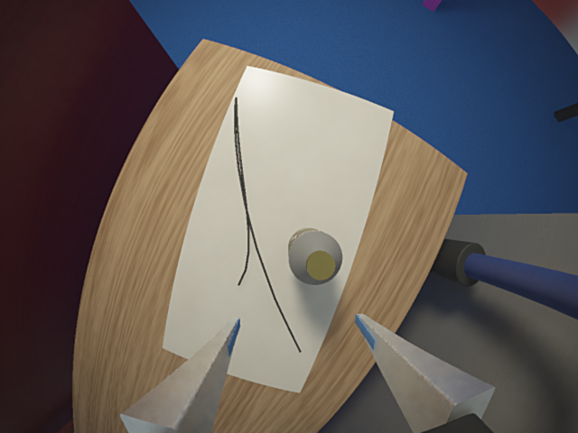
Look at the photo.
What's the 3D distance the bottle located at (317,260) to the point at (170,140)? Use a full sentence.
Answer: distance from the bottle located at (317,260) to the point at (170,140) is roughly 13.6 inches
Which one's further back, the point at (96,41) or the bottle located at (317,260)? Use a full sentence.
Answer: Of the point at (96,41) and the bottle located at (317,260), the more remote from the camera is the point at (96,41).
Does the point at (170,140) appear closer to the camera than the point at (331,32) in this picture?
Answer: yes
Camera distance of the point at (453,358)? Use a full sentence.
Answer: From the viewpoint of this photo, the point at (453,358) is 16.1 inches away.
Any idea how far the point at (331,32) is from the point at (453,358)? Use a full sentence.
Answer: Going straight from the point at (331,32) to the point at (453,358) covers 64.9 inches.
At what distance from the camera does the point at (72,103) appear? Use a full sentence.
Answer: The camera depth at the point at (72,103) is 13.8 inches.
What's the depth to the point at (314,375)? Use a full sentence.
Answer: From where the picture was taken, the point at (314,375) is about 16.0 inches away.
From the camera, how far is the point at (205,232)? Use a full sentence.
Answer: The z-distance from the camera to the point at (205,232) is 15.9 inches.
